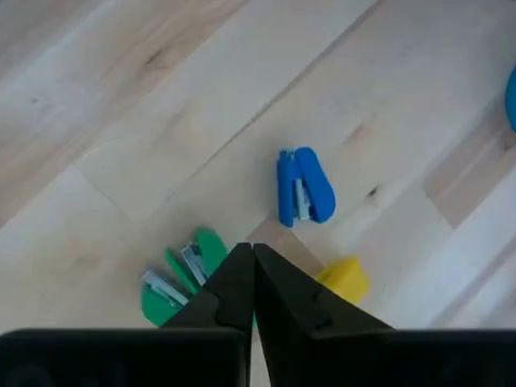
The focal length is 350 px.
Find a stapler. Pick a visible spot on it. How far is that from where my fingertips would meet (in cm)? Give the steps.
Where the fingertips would meet: at (254, 258), depth ≈ 11.0 cm
Stapler: at (303, 187), depth ≈ 17.3 cm
Ahead = object depth - fingertip depth = 17.3 - 11.0 = 6.3 cm
Right of the fingertips ≈ 3.1 cm
Down from the fingertips ≈ -2.4 cm
Straight-line distance = √(ahead² + right² + down²) = √(6.3² + 3.1² + (-2.4)²) = 7.4 cm
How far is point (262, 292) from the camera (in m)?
0.086
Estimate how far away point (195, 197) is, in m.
0.176
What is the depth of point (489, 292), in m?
0.219
